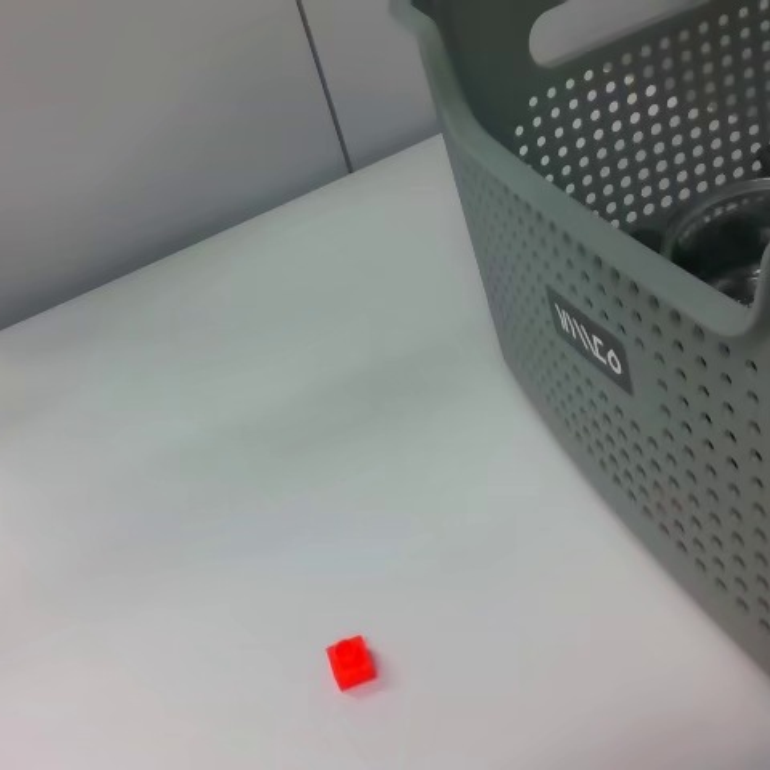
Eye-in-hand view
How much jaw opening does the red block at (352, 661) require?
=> 0.7 inches.
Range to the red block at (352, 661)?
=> 15.3 inches.
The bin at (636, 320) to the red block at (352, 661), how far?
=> 7.0 inches.
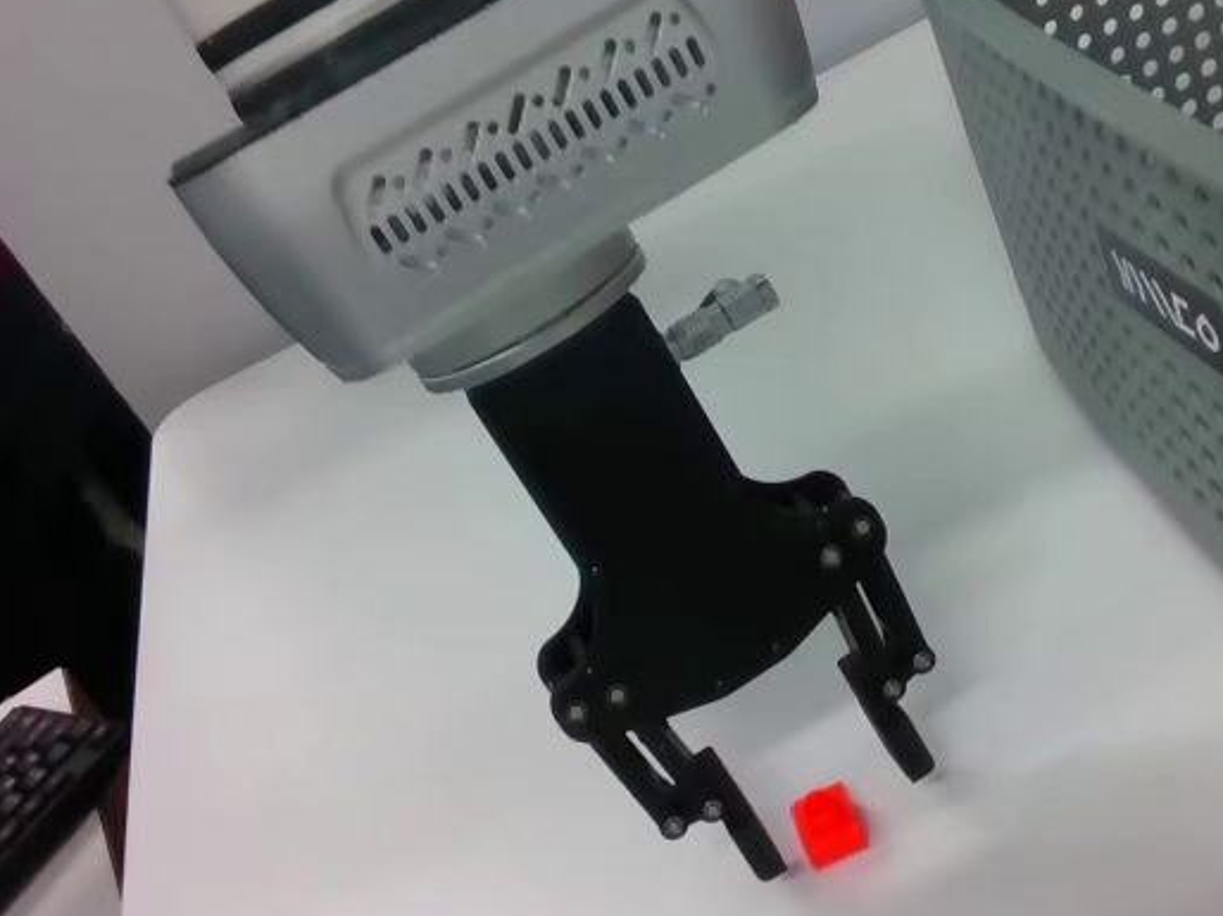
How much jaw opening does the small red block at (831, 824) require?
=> 0.7 inches.
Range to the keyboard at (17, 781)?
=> 34.3 inches.
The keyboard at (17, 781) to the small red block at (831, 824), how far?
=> 27.0 inches.
